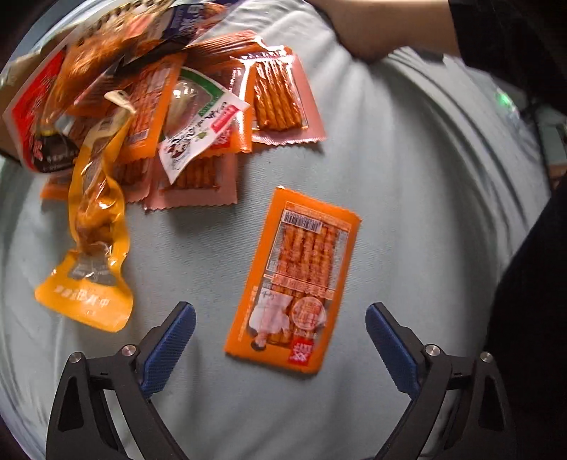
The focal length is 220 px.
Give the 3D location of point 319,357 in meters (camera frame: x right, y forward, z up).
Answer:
(0.024, 0.120, -0.072)

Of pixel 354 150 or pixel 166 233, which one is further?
pixel 354 150

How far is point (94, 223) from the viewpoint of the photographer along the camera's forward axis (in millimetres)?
105

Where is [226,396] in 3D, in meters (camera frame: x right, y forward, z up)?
(-0.035, 0.111, -0.099)

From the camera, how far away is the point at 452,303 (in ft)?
0.462

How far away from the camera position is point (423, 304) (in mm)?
136

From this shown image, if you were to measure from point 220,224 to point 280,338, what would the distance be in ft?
0.245

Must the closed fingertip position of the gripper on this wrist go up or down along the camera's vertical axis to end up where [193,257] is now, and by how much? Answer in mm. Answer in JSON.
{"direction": "up", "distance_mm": 26}

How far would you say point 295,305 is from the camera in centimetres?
12.1

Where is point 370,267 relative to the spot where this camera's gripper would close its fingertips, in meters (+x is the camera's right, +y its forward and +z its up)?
(0.058, 0.003, 0.018)

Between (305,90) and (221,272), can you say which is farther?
(305,90)

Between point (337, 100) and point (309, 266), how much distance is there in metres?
0.137

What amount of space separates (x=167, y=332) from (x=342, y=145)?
15.8cm

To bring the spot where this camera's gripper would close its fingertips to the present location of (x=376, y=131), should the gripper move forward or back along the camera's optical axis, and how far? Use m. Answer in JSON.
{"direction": "forward", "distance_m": 0.022}

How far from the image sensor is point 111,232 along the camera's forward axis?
0.364 ft

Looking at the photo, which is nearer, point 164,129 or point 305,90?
point 164,129

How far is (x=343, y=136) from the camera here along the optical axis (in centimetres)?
14.6

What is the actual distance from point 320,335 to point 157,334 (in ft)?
0.297

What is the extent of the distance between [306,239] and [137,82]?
189mm

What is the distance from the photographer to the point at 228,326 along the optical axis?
4.62 inches

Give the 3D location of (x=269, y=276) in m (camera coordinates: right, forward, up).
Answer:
(-0.007, 0.122, -0.020)

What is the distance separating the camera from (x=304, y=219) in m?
0.128

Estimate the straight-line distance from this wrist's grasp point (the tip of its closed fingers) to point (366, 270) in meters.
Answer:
0.057

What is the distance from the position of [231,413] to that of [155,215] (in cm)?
13.9

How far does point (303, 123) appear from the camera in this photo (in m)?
0.138
